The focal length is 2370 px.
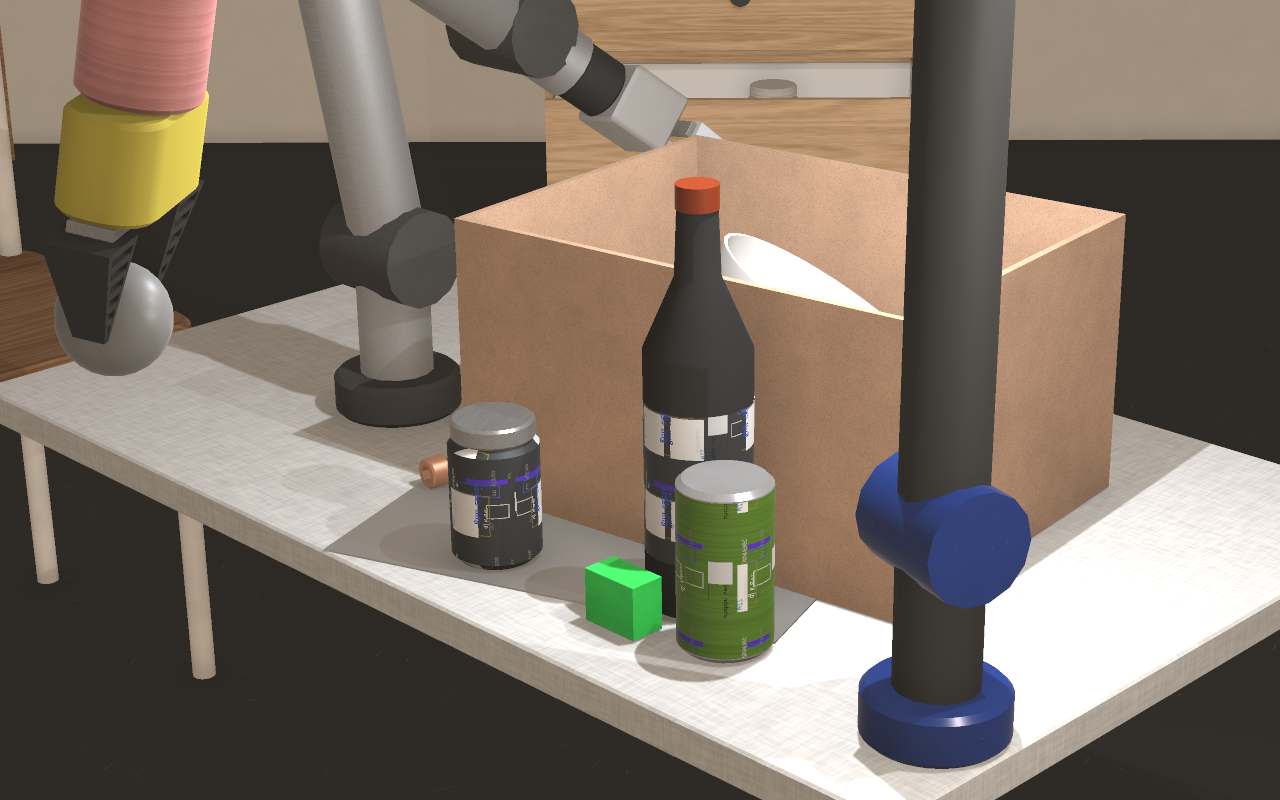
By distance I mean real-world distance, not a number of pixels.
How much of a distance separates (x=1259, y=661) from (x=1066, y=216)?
1.303 metres

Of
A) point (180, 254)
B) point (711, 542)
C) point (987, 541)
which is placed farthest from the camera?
point (180, 254)

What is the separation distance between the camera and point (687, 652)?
5.178ft

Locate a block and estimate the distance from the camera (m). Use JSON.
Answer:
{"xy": [623, 598], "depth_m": 1.598}

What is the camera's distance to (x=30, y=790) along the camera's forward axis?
2.670 metres

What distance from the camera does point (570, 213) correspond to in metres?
1.873

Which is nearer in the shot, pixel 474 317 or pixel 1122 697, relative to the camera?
pixel 1122 697

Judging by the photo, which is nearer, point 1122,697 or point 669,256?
point 1122,697

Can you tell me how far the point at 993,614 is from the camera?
1.637 metres

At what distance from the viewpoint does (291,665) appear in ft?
9.665

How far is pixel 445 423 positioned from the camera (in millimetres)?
1986

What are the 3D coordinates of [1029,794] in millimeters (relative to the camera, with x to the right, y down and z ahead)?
(433, 438, 2632)

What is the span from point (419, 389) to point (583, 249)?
0.320 metres

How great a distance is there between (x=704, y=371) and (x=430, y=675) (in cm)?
142.9

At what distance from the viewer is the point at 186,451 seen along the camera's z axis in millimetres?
1936

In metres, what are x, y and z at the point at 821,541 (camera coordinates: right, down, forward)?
(0.126, 0.098, 1.642)

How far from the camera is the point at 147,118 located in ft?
3.539

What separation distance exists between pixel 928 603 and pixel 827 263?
567mm

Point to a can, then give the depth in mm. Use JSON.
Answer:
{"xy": [725, 560], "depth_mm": 1540}
